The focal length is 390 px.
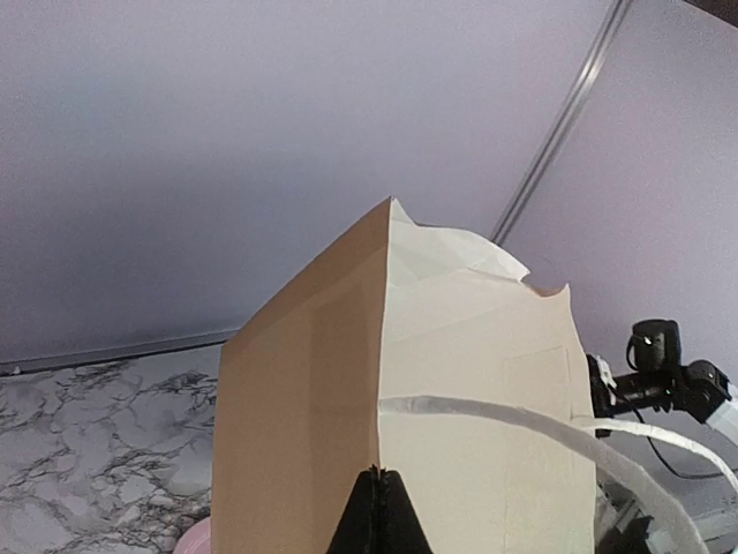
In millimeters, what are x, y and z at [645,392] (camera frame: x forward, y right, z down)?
(455, 387, 156)

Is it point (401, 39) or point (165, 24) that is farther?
point (401, 39)

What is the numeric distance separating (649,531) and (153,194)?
0.974 m

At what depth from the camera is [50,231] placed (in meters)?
0.416

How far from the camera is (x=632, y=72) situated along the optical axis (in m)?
0.629

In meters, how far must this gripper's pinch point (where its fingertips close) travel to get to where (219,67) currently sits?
0.497

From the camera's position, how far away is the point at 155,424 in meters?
0.538

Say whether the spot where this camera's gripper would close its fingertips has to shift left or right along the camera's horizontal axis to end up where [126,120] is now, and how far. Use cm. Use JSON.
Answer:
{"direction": "left", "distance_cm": 31.6}

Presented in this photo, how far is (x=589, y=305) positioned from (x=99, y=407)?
3.301 ft

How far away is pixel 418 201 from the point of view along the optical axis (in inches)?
30.04

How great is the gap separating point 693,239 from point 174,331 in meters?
1.028

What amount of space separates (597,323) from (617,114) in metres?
0.471

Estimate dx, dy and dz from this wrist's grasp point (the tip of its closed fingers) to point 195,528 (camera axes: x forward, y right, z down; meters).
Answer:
(0.331, -0.250, 0.281)

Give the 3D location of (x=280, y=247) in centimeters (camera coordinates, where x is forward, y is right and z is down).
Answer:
(67.2, -16.9, -6.6)

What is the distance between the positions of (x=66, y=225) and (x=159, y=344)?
302 mm

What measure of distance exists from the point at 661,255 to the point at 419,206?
523 millimetres

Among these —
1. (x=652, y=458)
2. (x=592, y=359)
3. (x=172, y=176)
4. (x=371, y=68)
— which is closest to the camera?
(x=592, y=359)

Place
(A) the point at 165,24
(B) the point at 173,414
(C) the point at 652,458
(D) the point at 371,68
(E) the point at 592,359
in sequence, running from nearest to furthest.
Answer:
(A) the point at 165,24 → (E) the point at 592,359 → (D) the point at 371,68 → (B) the point at 173,414 → (C) the point at 652,458

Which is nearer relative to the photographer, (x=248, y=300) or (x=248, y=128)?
(x=248, y=128)

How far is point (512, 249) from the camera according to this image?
0.972 meters

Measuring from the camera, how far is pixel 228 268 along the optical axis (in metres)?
0.643

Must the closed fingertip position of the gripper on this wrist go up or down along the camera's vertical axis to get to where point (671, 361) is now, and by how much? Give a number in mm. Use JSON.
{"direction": "down", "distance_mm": 55}

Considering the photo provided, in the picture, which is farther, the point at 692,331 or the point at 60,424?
the point at 692,331

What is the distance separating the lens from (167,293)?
606 mm

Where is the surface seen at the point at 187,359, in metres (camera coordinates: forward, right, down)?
(0.653, -0.349, 0.138)

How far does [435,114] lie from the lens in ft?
2.072

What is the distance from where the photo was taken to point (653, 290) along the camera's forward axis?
67.2cm
